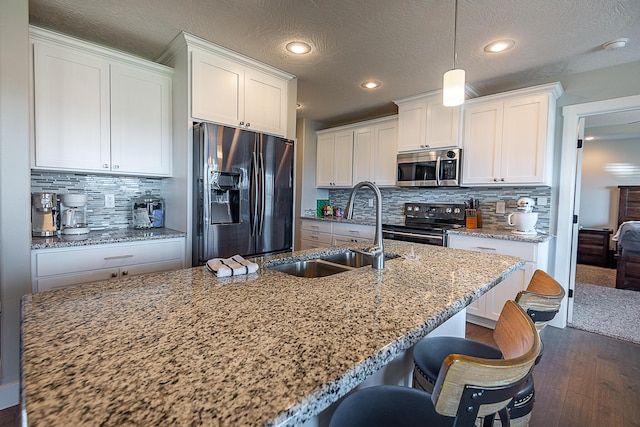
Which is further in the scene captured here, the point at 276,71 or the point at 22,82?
the point at 276,71

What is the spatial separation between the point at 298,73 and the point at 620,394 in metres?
3.44

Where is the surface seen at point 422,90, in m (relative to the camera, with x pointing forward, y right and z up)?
(3.39, 1.12, 1.34)

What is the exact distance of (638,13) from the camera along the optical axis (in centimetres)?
197

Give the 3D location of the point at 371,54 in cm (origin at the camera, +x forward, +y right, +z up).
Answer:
(261, 43, 134)

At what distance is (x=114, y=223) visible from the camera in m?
2.71

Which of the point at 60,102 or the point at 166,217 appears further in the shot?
the point at 166,217

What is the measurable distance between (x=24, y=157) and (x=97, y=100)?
703mm

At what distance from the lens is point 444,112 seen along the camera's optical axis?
3344mm

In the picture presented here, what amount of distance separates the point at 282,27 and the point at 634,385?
11.2 feet

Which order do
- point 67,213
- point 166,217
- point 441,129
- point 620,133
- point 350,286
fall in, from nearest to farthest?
point 350,286
point 67,213
point 166,217
point 441,129
point 620,133

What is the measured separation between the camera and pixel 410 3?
6.30 ft

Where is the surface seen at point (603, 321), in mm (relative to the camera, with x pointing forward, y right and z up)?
(3055, 2791, -1063)

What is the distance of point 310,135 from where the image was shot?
4.84 meters

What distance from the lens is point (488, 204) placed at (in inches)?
136

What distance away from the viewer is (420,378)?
1188mm

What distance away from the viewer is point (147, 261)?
235cm

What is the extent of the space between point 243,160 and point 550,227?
2996mm

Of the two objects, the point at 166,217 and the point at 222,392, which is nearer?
the point at 222,392

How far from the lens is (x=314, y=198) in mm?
4922

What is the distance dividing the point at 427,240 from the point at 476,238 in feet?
1.47

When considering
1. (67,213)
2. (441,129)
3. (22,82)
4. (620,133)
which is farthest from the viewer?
(620,133)

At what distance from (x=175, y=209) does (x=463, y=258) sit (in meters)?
2.27
